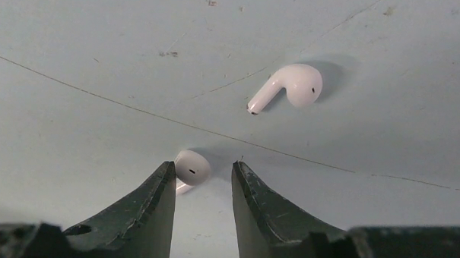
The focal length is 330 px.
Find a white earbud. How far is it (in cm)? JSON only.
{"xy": [299, 78], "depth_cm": 12.4}
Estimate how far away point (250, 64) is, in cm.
13.3
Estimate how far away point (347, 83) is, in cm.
13.3
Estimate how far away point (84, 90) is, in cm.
14.6
